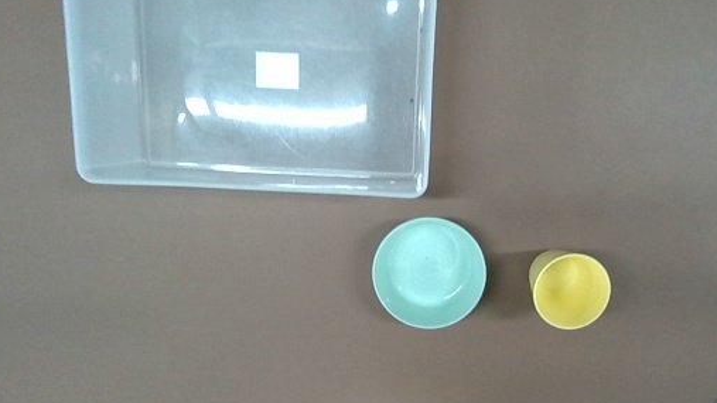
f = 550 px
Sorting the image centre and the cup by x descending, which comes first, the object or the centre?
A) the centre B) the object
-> B
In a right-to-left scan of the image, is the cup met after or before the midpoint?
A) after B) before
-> B
